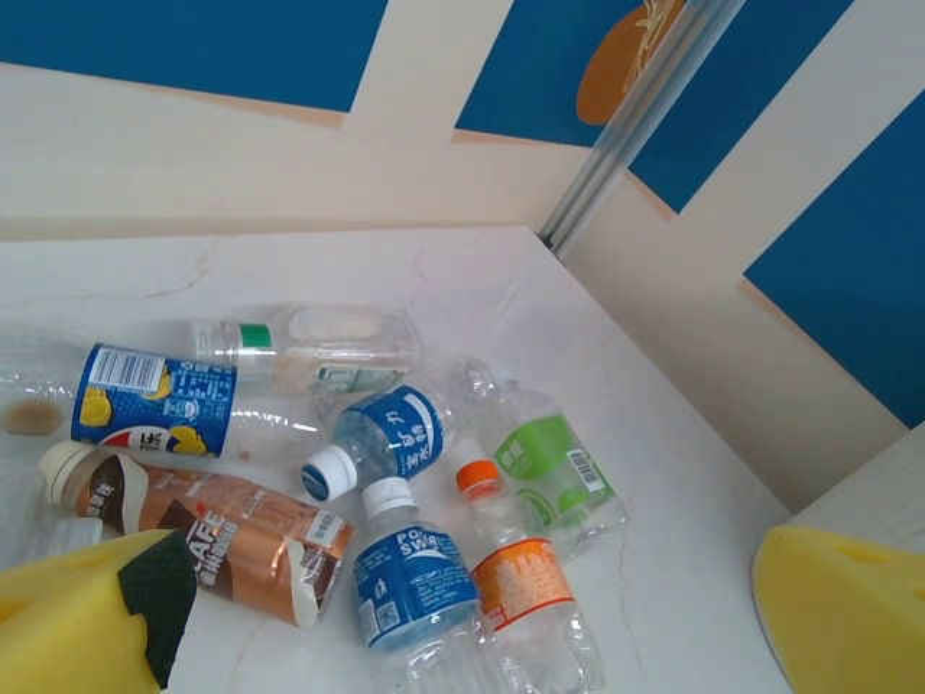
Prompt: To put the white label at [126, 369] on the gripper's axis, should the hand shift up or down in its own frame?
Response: To aim directly at the white label at [126, 369], the end effector must shift, in its own frame, down.

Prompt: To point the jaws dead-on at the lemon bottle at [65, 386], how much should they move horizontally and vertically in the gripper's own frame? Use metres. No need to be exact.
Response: The gripper should go 0.21 m left and 0.08 m down.

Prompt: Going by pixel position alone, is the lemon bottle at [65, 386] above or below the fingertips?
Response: The lemon bottle at [65, 386] appears above the fingertips in the image.

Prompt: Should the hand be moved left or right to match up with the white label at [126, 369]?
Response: Going by the photo, left.

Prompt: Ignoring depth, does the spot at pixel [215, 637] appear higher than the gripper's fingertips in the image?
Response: No.

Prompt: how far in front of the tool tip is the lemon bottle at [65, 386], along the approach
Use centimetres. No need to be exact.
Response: About 19 cm, forward only.

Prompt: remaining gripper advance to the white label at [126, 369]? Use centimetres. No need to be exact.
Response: Around 20 cm forward.

